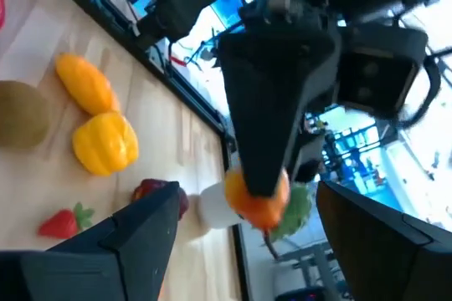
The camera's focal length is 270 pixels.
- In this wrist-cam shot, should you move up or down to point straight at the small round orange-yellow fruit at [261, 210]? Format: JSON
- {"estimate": "down"}
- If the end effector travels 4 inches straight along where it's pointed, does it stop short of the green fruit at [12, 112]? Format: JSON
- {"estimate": true}
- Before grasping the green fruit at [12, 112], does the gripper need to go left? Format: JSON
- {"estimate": true}
